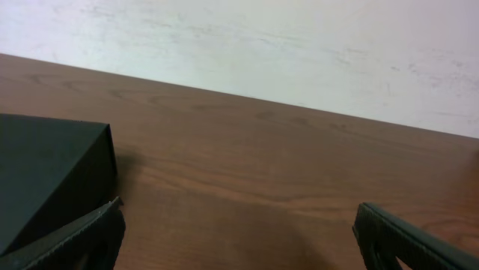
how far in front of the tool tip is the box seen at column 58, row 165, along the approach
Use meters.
About 0.118 m
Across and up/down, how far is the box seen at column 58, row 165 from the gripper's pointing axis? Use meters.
Left by 0.167 m and down by 0.048 m
